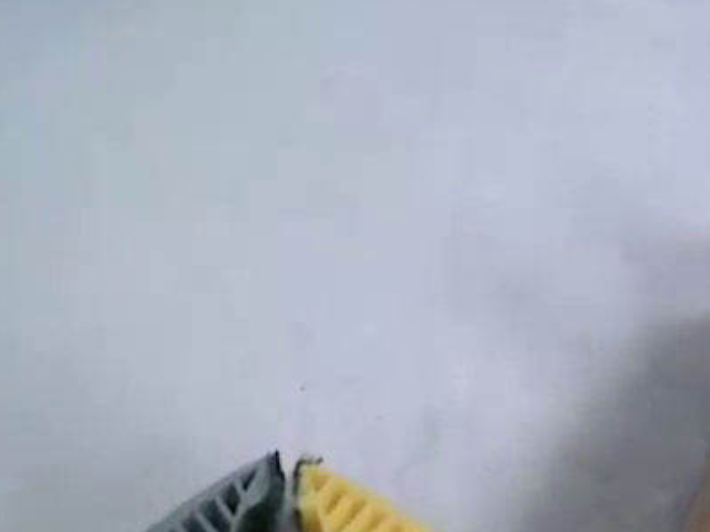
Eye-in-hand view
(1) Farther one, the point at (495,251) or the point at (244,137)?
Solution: The point at (244,137).
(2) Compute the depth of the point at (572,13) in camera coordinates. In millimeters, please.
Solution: Around 381 mm.
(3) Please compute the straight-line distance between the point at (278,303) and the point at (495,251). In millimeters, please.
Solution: Around 80 mm.
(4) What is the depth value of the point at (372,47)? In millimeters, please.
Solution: Around 375 mm.
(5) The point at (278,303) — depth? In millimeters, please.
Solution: Around 278 mm.
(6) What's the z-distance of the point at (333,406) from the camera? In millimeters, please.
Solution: Around 253 mm.
